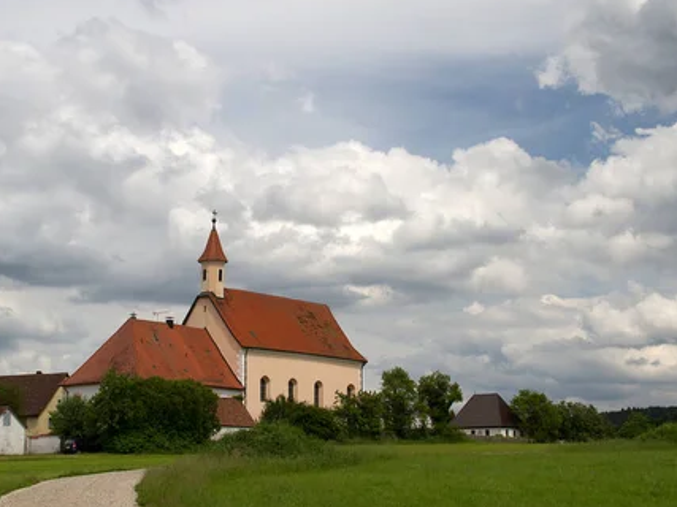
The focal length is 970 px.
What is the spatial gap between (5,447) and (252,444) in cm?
3726

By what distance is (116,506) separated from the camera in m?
23.9

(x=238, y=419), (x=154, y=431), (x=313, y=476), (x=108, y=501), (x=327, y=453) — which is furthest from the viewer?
(x=238, y=419)

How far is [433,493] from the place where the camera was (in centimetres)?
2528

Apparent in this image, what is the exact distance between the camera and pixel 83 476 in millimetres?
37425

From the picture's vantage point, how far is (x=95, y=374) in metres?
72.1

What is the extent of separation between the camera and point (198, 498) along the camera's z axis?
22678mm

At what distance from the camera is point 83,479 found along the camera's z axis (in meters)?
35.0

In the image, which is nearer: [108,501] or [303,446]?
[108,501]

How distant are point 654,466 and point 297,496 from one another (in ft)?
46.6

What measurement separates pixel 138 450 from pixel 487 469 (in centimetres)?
3239

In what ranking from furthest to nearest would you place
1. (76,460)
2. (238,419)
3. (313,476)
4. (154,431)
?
(238,419), (154,431), (76,460), (313,476)

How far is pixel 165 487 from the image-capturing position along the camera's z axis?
25.8 metres

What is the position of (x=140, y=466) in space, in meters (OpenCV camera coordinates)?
(-9.24, 9.96, 44.71)

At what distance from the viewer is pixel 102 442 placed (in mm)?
62567

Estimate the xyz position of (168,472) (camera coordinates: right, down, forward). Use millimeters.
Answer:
(-5421, 7027, 30684)

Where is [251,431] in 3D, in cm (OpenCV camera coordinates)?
(-390, 799, 4311)

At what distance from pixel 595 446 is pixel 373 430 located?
30.7 m

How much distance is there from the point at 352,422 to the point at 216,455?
134 feet

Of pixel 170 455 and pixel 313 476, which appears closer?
pixel 313 476

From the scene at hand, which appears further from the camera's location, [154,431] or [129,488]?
[154,431]

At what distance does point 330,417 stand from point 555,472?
45.0m

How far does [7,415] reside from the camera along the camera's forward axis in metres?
72.3
